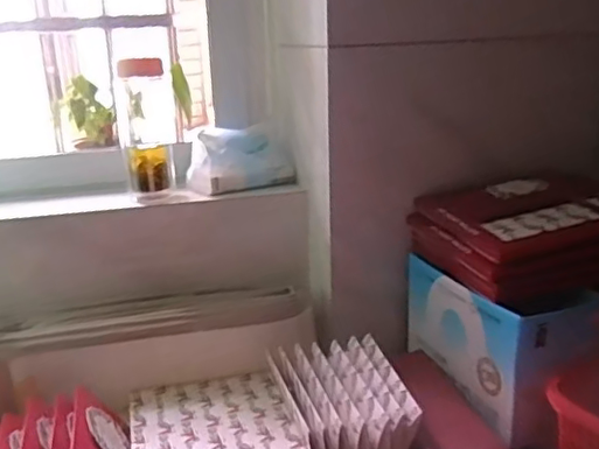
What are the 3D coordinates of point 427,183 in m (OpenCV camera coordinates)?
(0.162, -0.051, 0.855)

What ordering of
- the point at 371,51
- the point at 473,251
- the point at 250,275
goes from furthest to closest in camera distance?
the point at 250,275 > the point at 371,51 > the point at 473,251

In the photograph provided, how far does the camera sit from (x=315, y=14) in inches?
30.96

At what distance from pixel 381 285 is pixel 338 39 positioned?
308 millimetres

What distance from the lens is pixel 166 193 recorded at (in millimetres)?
888

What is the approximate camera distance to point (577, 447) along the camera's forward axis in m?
0.59

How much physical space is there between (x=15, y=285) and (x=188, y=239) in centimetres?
34.2

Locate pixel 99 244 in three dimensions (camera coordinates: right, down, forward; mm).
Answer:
(-350, 35, 1157)

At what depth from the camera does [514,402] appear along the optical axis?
67.0cm

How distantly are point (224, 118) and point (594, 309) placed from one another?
0.56m

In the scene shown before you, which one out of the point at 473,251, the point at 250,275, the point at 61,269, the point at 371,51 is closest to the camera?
the point at 473,251

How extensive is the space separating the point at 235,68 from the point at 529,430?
618 mm

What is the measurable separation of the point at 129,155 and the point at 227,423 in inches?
14.64

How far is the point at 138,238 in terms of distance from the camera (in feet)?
4.00

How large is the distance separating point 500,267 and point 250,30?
510mm

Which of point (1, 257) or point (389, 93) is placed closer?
point (389, 93)

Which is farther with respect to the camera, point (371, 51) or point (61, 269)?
point (61, 269)

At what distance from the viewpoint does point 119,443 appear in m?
0.66

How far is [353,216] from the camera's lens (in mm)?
828

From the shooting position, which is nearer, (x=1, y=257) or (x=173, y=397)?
(x=173, y=397)

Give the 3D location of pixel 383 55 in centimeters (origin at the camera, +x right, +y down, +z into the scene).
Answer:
(10.0, -20.3, 81.7)

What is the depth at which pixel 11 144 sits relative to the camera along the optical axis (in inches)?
46.15

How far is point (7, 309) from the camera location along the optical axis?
1.02 metres
